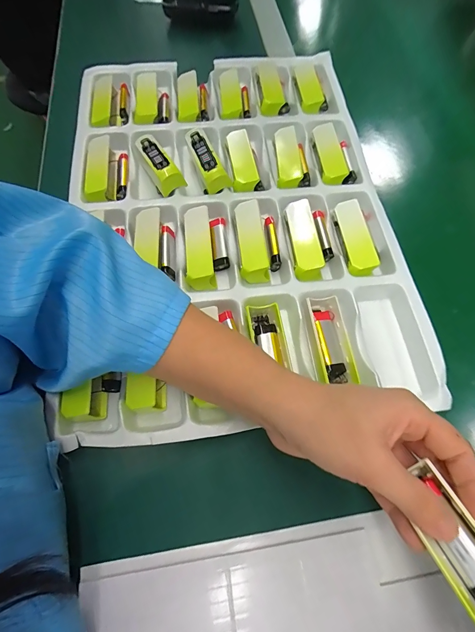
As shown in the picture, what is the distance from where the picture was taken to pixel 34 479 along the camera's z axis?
0.630 ft

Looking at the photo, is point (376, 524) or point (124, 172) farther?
point (124, 172)

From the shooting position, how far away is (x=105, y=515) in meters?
0.24

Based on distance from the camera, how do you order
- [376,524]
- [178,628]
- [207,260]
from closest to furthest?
1. [178,628]
2. [376,524]
3. [207,260]

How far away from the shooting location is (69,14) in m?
0.54

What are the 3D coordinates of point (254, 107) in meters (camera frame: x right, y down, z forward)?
(0.021, -0.249, 0.392)

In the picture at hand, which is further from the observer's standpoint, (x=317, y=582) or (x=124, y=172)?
(x=124, y=172)

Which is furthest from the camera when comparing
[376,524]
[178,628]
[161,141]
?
[161,141]

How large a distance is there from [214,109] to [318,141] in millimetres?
135

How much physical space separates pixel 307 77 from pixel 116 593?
54.8cm

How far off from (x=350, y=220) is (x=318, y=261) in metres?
0.06

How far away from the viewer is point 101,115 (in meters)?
0.37

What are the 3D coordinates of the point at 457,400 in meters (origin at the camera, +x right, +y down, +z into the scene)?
(0.433, 0.167, 0.646)

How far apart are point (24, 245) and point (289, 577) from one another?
0.27 m

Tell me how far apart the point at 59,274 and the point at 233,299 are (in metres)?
0.14

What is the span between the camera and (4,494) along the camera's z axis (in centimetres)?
17.4

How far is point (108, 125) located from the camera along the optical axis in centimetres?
37.2

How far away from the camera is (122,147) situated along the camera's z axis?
0.37 metres

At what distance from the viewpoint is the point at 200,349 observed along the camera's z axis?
0.20m

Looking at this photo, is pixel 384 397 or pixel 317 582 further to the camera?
pixel 317 582

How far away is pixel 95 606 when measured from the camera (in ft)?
0.70

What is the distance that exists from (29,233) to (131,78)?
0.32 meters

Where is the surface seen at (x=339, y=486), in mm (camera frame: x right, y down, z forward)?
(77, 129, 250)
